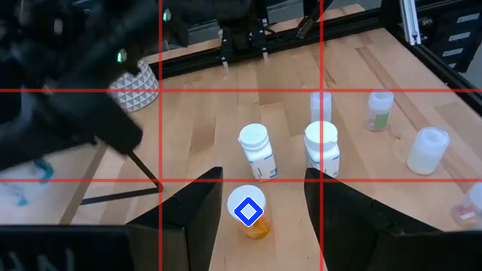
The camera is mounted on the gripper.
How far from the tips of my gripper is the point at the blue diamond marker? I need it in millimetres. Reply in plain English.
180 mm, roughly.
